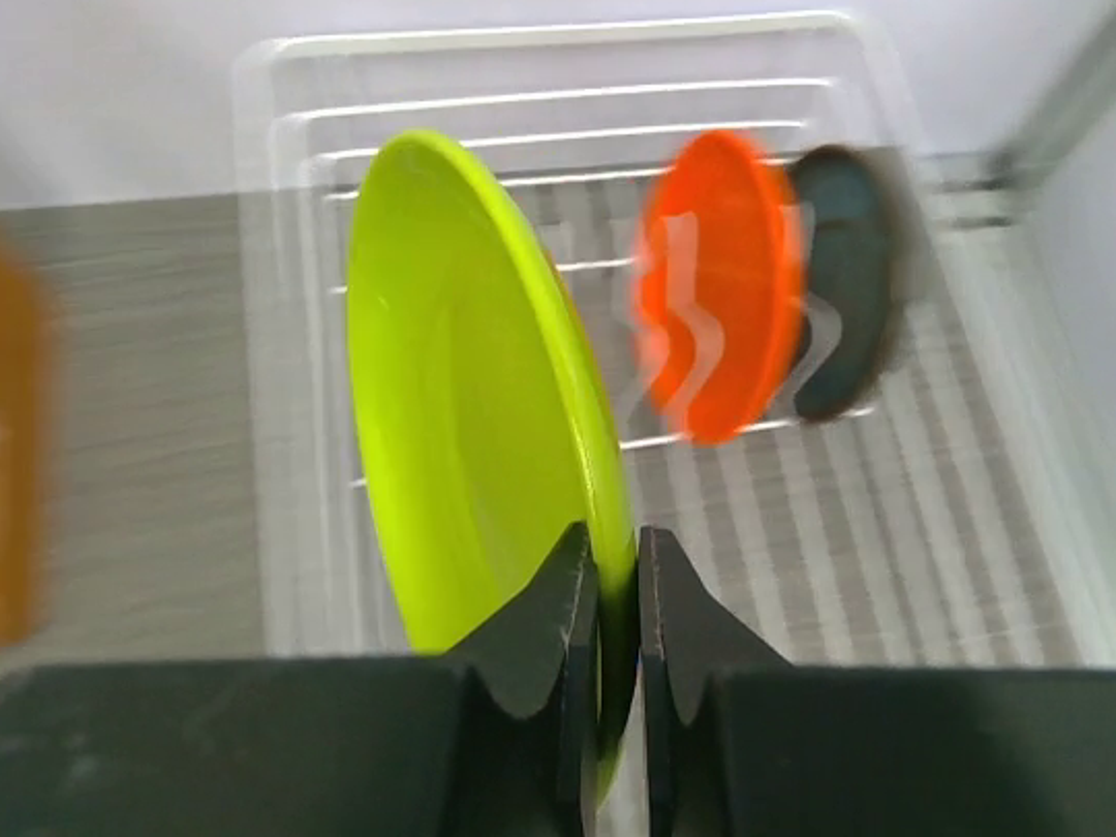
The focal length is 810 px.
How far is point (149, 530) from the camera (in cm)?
40.1
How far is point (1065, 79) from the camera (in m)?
0.50
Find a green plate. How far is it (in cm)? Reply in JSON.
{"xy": [470, 428], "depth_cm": 21.0}
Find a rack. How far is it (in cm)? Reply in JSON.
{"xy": [594, 77], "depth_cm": 43.6}
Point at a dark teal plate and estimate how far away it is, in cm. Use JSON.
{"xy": [852, 284], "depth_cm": 40.3}
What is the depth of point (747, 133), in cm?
49.7
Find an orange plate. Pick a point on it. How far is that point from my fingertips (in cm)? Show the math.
Where the fingertips would meet: pixel (622, 545), depth ≈ 14.9 cm
Orange plate: pixel (714, 315), depth ≈ 40.0 cm
Ahead = object depth - fingertip depth = 40.0 - 14.9 = 25.1 cm
Right of the fingertips ≈ 4.0 cm
Down from the fingertips ≈ -8.3 cm
Straight-line distance = sqrt(ahead^2 + right^2 + down^2) = sqrt(25.1^2 + 4.0^2 + (-8.3)^2) = 26.7 cm
